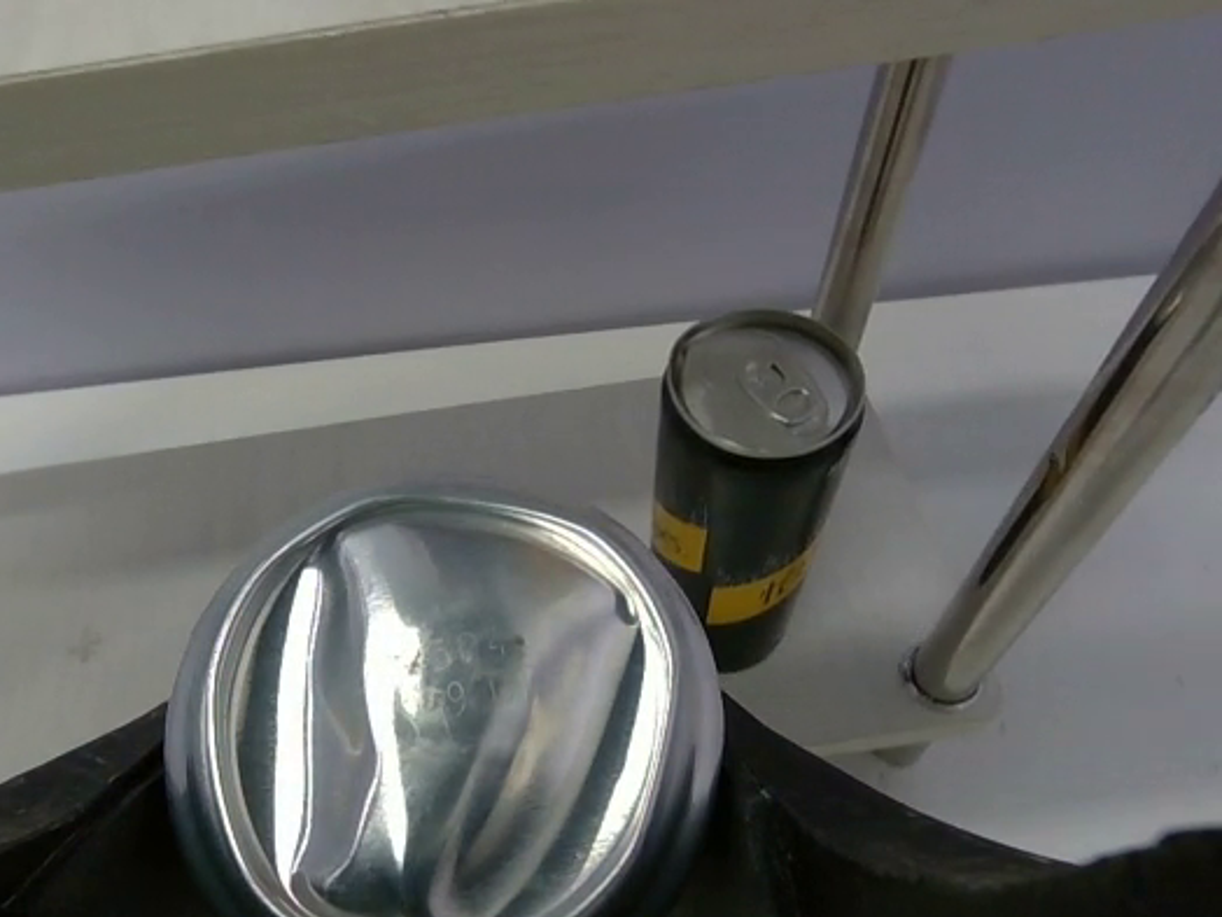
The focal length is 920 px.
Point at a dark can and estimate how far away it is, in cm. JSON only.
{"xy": [763, 386], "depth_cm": 25.9}
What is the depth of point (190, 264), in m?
0.511
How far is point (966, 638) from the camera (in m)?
0.316
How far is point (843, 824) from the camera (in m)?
0.077
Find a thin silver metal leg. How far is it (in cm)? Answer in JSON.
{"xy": [1157, 383], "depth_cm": 21.3}
